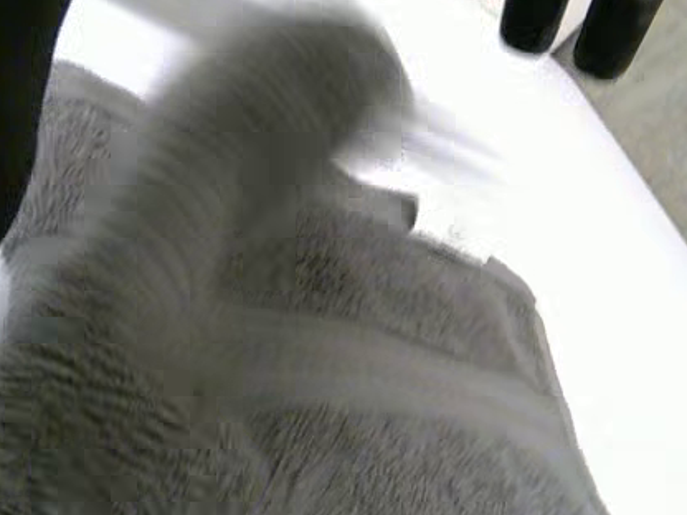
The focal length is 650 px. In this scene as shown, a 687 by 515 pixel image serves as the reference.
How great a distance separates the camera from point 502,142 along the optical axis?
52.1 centimetres

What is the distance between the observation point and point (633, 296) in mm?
472

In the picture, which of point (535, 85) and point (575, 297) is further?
point (535, 85)

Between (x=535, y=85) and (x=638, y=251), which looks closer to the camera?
(x=638, y=251)

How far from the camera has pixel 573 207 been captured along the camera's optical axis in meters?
0.519

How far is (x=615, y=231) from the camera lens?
21.06 inches

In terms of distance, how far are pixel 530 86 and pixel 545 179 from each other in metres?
0.182

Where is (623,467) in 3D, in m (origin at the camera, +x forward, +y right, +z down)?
(0.328, 0.138, 0.103)

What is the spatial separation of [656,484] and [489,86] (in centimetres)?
36.9

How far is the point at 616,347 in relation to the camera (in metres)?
0.407

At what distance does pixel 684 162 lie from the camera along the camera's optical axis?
26.29 inches

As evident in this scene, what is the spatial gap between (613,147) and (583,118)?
0.151 ft

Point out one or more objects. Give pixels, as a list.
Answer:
- towel (317, 477)

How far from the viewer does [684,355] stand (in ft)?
1.509

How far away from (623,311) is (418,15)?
329mm

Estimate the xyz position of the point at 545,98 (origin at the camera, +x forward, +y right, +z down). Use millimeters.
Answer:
(668, 211, -167)

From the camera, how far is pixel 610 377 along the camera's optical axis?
1.245 ft
